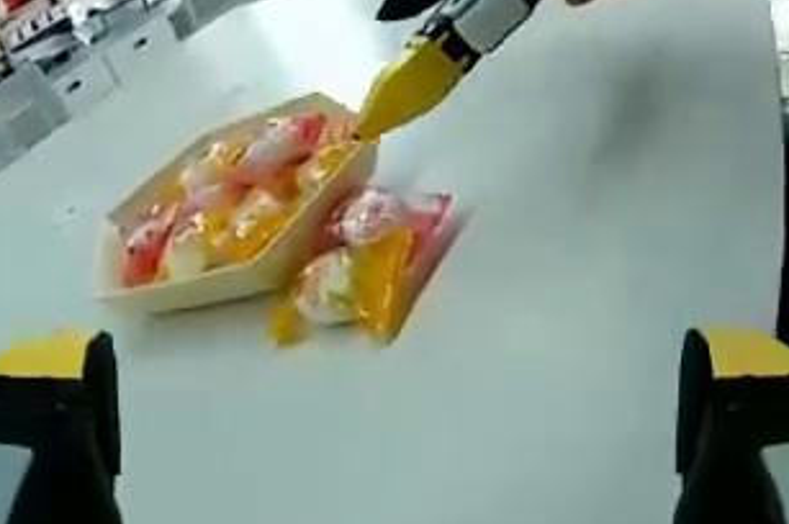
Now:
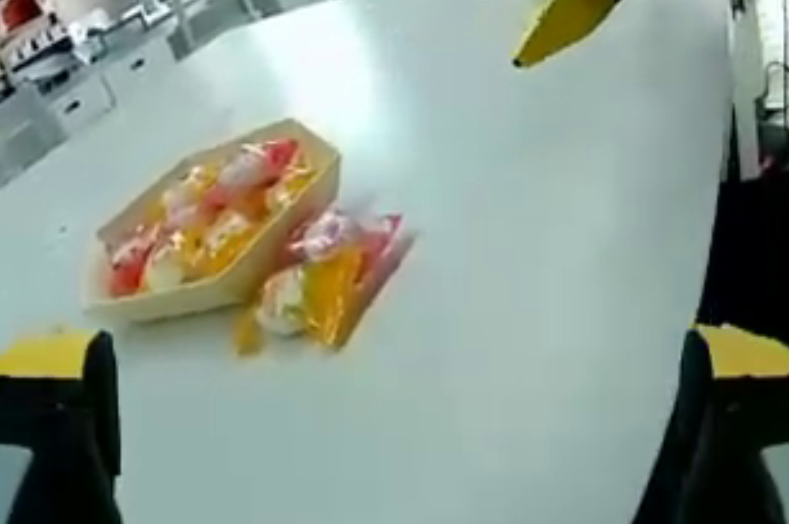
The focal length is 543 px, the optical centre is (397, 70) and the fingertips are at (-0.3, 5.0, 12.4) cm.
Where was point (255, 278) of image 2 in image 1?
[291, 263]
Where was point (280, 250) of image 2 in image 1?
[319, 232]
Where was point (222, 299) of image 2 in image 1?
[254, 286]
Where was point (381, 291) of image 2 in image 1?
[433, 276]
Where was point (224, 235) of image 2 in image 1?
[254, 216]
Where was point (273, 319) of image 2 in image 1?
[316, 308]
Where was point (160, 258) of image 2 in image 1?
[182, 241]
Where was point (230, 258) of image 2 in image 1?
[263, 241]
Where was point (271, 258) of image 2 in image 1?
[309, 240]
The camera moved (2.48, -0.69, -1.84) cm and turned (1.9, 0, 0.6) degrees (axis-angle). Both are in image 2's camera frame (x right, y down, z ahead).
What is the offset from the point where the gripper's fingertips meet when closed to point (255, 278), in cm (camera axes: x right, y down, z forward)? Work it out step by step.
Match in image 1: (291, 263)
Lens distortion: too large to triangulate
Estimated depth ≈ 27.0 cm
Right of the camera ≈ -7.6 cm
Down from the camera ≈ 11.2 cm
Offset = (right, down, depth) − fingertips = (-7.6, 11.2, 27.0) − (-0.3, 5.0, 12.4) = (-7.3, 6.2, 14.6) cm
Between the fingers? no
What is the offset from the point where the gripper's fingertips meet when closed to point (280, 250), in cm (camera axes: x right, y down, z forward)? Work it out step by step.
Match in image 1: (319, 232)
Lens distortion: too large to triangulate
Estimated depth ≈ 28.2 cm
Right of the camera ≈ -6.4 cm
Down from the camera ≈ 9.9 cm
Offset = (right, down, depth) − fingertips = (-6.4, 9.9, 28.2) − (-0.3, 5.0, 12.4) = (-6.1, 4.9, 15.8) cm
Between the fingers? no
